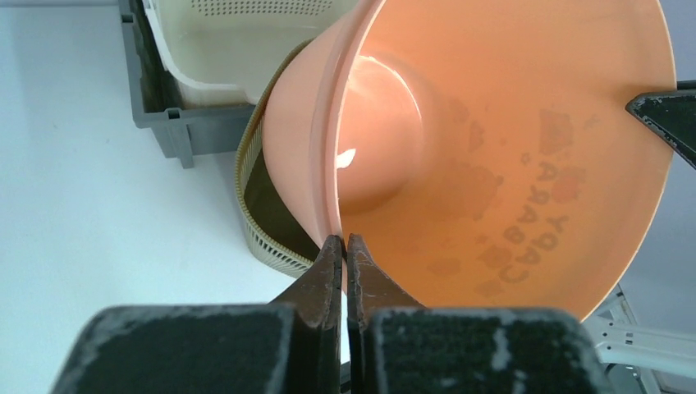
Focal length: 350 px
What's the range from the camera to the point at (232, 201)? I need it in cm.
59
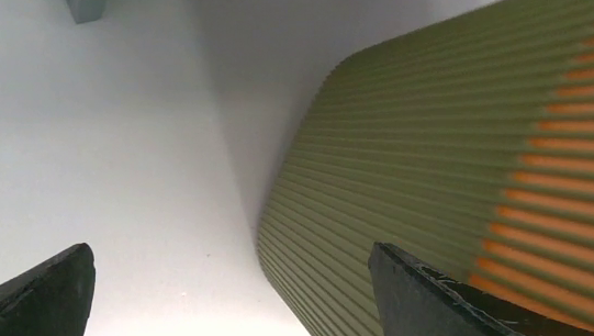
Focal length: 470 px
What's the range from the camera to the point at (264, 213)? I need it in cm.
33
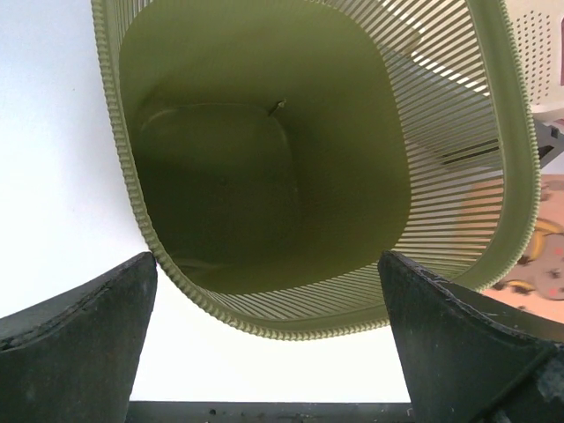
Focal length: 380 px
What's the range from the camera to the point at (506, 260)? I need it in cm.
22
